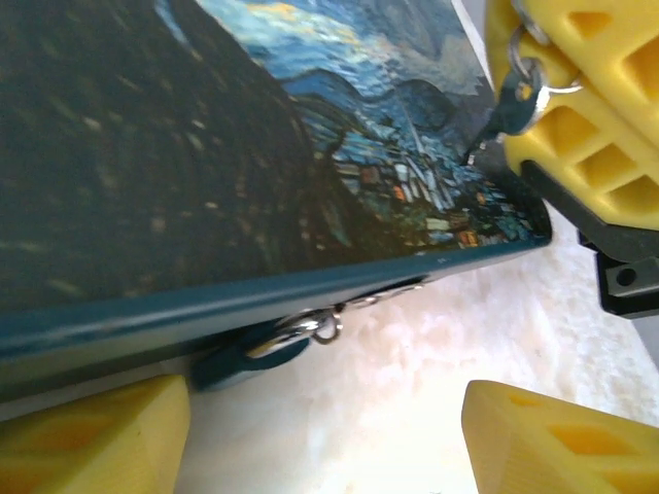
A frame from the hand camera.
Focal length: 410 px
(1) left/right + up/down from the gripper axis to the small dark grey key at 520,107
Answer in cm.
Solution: right by 3.9 centimeters, up by 6.2 centimeters
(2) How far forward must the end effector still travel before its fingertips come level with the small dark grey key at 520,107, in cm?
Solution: 1.6 centimeters
